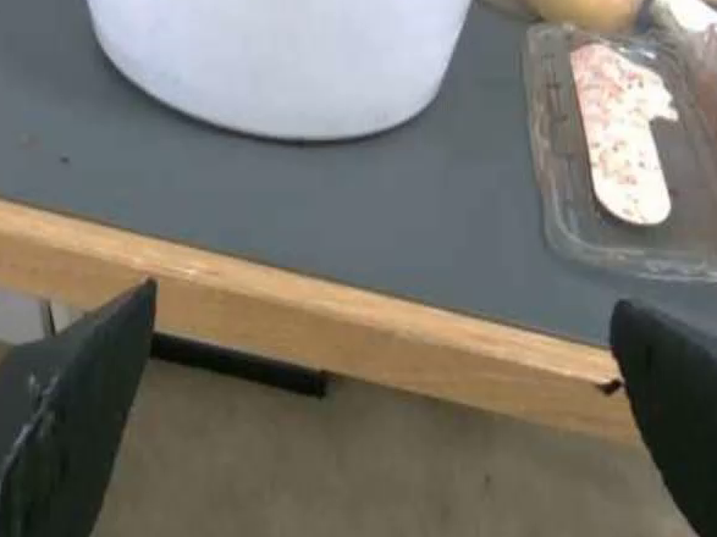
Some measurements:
Q: between the surface at column 389, row 43 and the surface at column 47, row 447 which is further from camera
Options: the surface at column 389, row 43 | the surface at column 47, row 447
A: the surface at column 389, row 43
Q: what is distance between the surface at column 172, row 529 and the surface at column 560, row 386
Options: 24.5 inches | 35.6 inches
A: 35.6 inches
Q: I'd like to know the distance between the surface at column 4, row 104 and the surface at column 191, row 45.
Options: 3.4 inches | 1.1 inches | 1.9 inches
A: 3.4 inches
